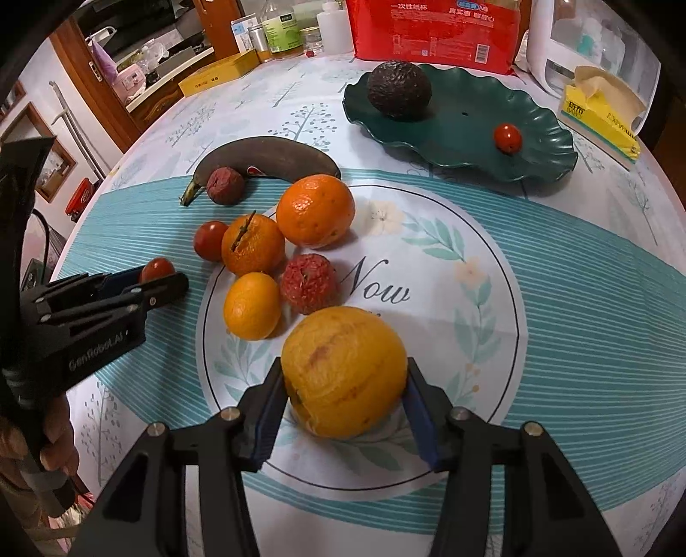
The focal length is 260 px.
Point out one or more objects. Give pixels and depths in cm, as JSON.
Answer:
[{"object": "printed circle", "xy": [472, 343], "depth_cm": 12.6}, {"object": "green plate", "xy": [536, 142], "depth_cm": 17.2}, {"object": "yellow citrus", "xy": [344, 377], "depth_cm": 8.8}]

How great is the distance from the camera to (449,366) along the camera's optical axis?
4.86 inches

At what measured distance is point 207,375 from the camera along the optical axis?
13.9 centimetres

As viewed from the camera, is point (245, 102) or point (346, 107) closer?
point (346, 107)

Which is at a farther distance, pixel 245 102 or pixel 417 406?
pixel 245 102

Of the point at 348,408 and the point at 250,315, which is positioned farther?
the point at 250,315

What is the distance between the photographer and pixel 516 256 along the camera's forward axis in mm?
141

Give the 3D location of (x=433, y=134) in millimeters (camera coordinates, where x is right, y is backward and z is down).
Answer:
(79, -190, -141)

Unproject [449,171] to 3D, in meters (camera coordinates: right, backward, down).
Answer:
(0.082, -0.176, -0.096)

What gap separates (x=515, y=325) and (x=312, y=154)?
171 millimetres

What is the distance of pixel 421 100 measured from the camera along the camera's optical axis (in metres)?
0.177

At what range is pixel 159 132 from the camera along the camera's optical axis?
0.331 meters

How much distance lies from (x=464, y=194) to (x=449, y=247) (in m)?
0.051

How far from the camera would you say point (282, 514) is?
0.101m

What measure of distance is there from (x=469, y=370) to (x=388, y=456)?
6.0cm

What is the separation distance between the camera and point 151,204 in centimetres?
22.4

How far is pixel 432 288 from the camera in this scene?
14.2cm

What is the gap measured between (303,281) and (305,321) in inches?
1.08
